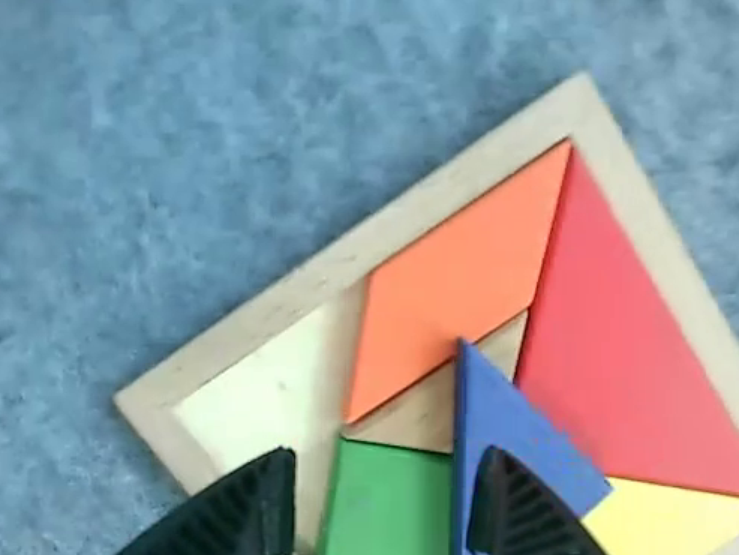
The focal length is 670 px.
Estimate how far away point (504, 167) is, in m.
0.138
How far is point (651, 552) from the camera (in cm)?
15.8
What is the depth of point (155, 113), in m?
0.140
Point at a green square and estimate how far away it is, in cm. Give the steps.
Pixel: (388, 528)
Edge pixels: (327, 509), (450, 527)
Size in pixels = √((450 - 327)² + (527 - 509)²) = 124 px
Physical size ≈ 2.8 cm
Depth = focal length × physical size / size in pixels = 670 × 2.8 / 124 = 15.1 cm
